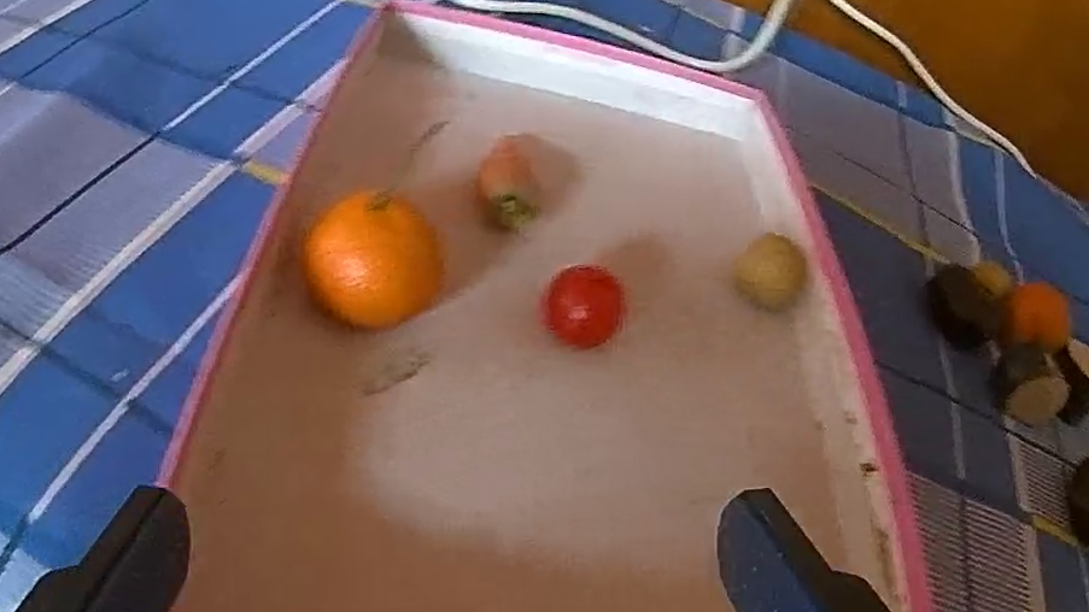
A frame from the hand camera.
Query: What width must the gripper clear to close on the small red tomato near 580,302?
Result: Approx. 2.3 centimeters
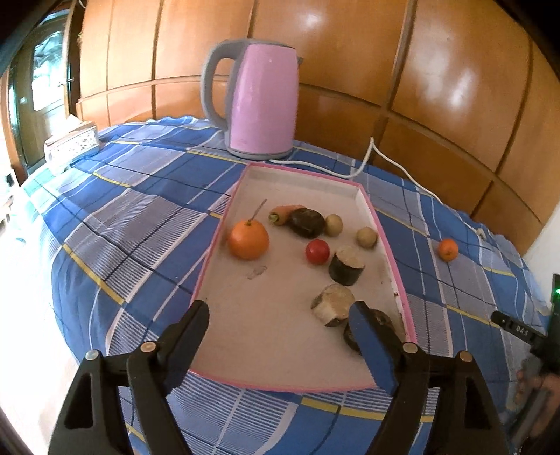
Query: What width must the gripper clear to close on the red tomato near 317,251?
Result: Approx. 2.4 centimeters
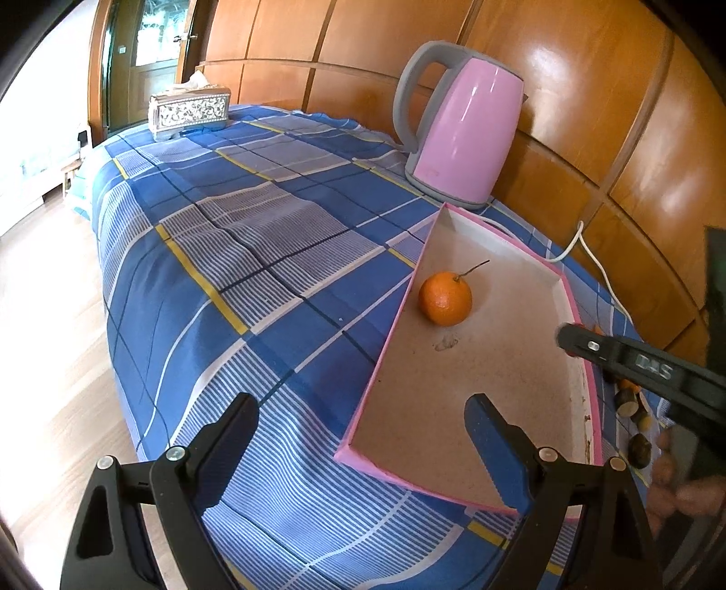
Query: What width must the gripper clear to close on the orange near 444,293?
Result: Approx. 3.8 centimeters
